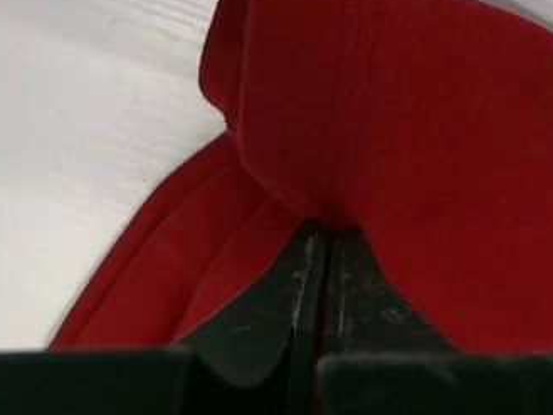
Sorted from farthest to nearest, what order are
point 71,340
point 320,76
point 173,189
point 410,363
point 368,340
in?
point 71,340
point 173,189
point 320,76
point 368,340
point 410,363

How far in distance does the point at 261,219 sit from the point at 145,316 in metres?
0.049

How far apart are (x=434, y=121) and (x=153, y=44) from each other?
7.2 cm

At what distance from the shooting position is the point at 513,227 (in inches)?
5.86

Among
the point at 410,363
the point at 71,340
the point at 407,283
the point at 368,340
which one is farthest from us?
the point at 71,340

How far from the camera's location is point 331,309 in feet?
0.312

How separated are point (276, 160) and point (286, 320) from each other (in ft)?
0.175

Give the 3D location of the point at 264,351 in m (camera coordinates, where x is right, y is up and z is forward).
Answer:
(-0.001, -0.017, 0.079)

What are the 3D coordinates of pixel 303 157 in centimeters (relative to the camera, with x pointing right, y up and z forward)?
(0.6, 1.0, 13.6)

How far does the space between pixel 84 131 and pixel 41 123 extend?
0.011m

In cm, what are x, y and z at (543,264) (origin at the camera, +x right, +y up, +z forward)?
(6.4, -1.4, 15.3)

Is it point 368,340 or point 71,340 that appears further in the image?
point 71,340

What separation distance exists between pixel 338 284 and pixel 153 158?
3.63 inches

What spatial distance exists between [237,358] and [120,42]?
0.109m

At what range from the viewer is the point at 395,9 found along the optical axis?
0.127 meters

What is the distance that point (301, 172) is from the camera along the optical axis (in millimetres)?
138

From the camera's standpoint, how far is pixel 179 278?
0.585 feet

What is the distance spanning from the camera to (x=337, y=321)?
3.52 inches

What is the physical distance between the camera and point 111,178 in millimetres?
188

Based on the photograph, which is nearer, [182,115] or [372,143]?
[372,143]

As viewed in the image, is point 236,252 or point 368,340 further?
point 236,252

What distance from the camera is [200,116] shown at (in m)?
0.172

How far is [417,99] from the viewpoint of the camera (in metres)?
0.131
